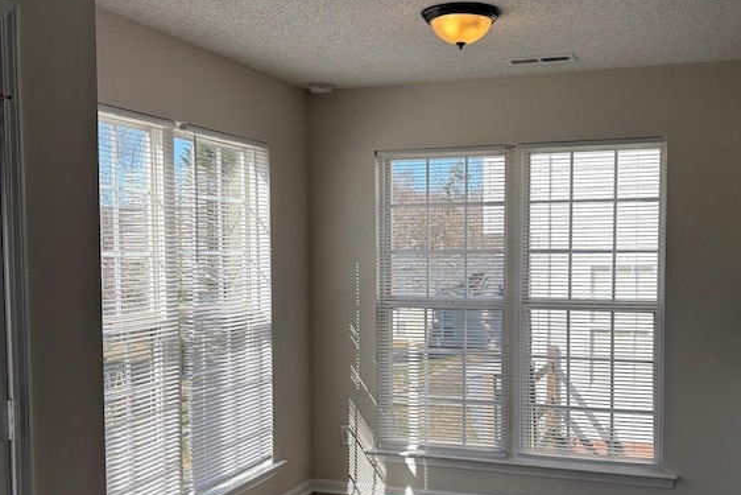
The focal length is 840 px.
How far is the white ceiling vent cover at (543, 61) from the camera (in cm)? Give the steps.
Endpoints: (510, 63), (576, 58)
True span ≈ 35.6 cm
Apparent span = √((576 − 510)² + (63 − 58)²) = 66 px
Distance from the camera = focal length × true span ÷ apparent span = 840 × 35.6 ÷ 66 = 453.1 cm
